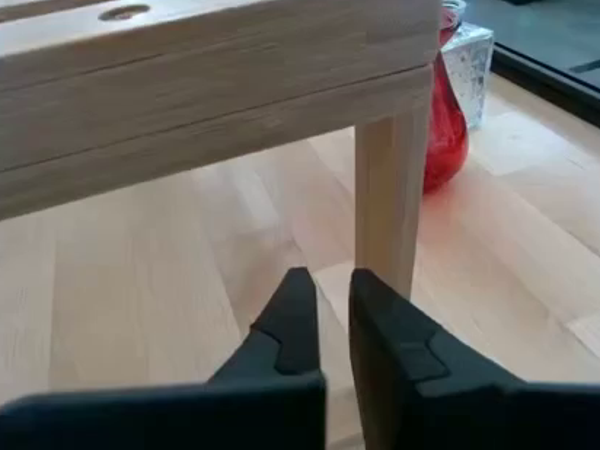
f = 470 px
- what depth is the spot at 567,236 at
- 265 millimetres
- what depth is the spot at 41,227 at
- 317 millimetres
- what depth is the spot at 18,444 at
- 36 millimetres
